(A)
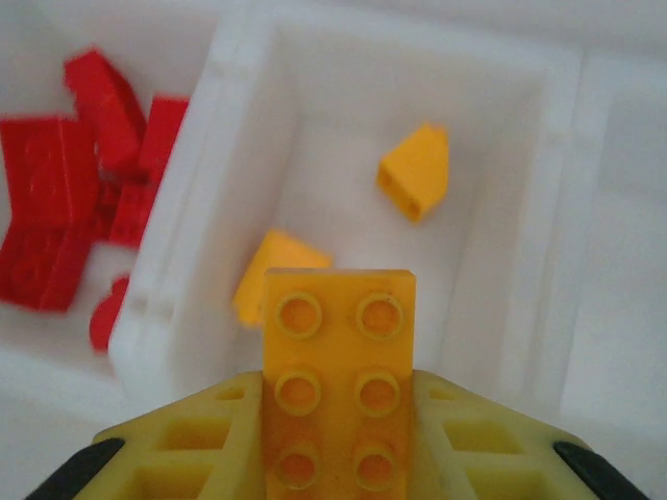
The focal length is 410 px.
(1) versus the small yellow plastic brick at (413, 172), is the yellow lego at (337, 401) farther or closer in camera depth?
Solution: closer
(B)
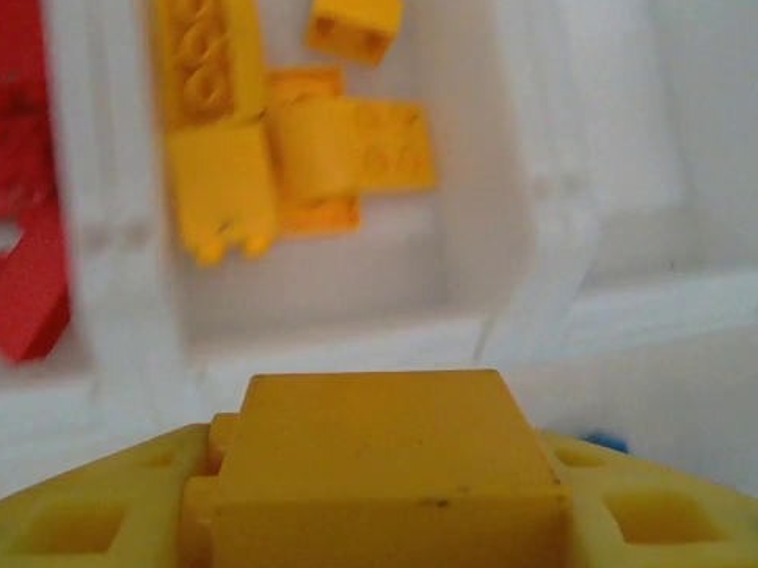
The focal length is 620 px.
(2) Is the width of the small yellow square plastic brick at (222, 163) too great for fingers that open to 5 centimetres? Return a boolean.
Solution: False
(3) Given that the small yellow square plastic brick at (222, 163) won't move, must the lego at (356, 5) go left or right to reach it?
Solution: left
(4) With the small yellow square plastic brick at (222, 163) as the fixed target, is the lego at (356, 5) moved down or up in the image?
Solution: down
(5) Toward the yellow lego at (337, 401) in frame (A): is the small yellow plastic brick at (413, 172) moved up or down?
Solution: down
